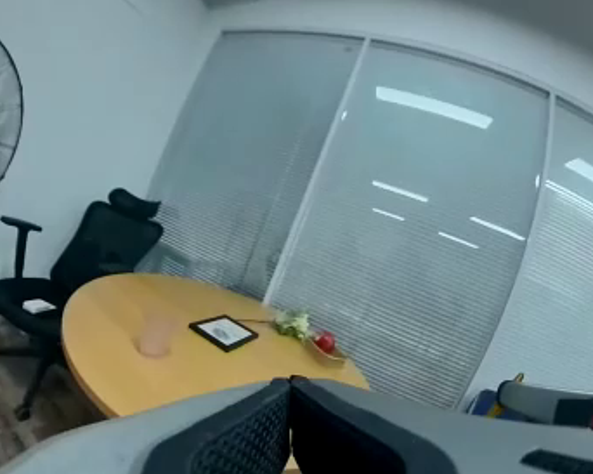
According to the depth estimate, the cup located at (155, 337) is 50 cm from the camera.
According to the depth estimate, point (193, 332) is 69 cm from the camera.
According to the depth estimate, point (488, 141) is 112 cm from the camera.
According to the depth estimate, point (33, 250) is 109 cm from the camera.
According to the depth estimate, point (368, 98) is 129 cm from the camera.
